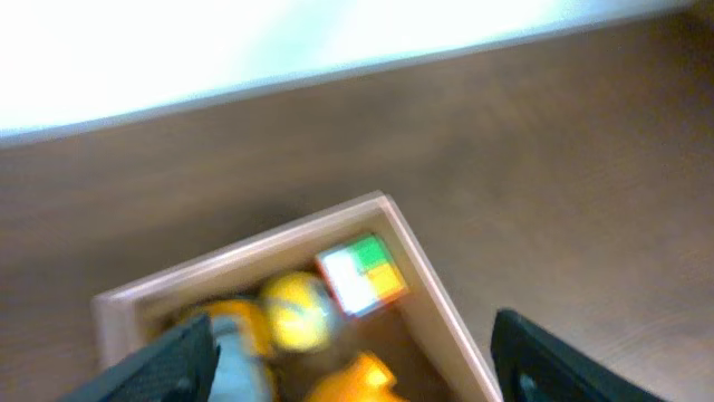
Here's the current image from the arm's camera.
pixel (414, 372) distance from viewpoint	30 cm
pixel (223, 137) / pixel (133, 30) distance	13 cm
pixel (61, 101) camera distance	36 cm
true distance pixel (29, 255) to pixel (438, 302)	36 cm
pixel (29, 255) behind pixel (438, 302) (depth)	8 cm
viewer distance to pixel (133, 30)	33 cm
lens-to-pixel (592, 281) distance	36 cm
